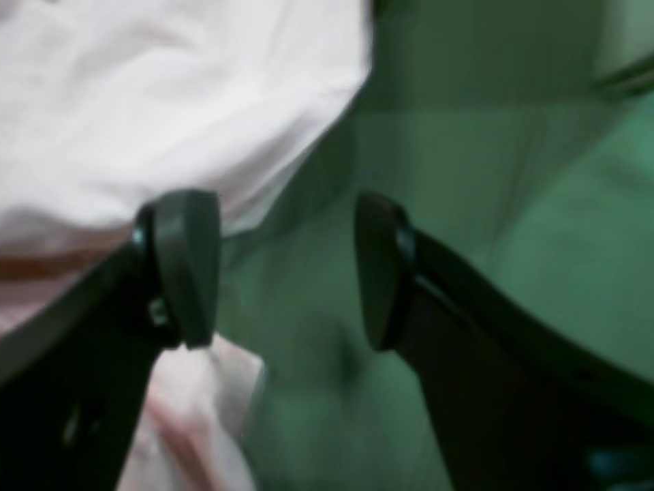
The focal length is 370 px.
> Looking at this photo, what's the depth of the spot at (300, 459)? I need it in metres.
0.189 metres.
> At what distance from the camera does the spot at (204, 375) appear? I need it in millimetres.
Somewhere near 180 millimetres.
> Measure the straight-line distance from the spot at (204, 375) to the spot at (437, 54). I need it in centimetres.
About 21.6 centimetres, straight-line.
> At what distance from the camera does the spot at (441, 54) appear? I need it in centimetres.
Maybe 22.0 centimetres.
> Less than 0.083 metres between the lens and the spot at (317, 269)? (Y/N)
N
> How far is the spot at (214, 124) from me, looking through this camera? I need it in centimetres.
Somewhere near 18.0 centimetres.
